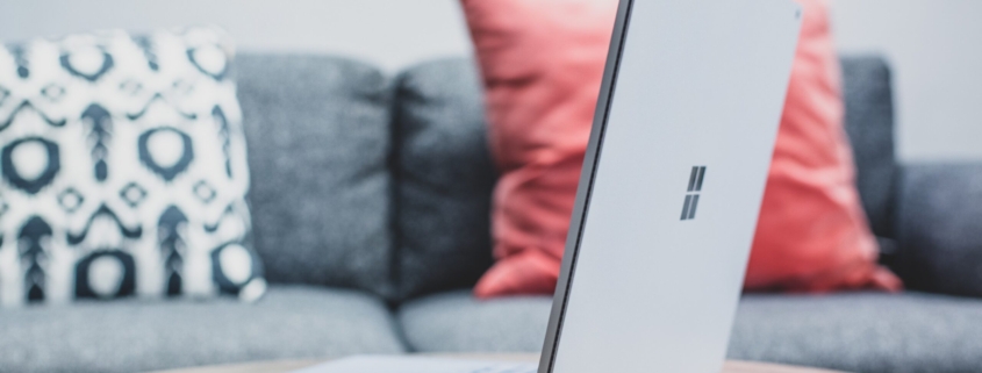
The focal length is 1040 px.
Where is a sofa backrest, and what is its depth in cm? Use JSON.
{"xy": [428, 171], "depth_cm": 155.9}
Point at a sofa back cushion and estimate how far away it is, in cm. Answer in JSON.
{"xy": [464, 146], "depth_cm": 155.5}
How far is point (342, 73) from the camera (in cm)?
158.2
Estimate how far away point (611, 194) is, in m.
0.73
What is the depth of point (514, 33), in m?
1.41
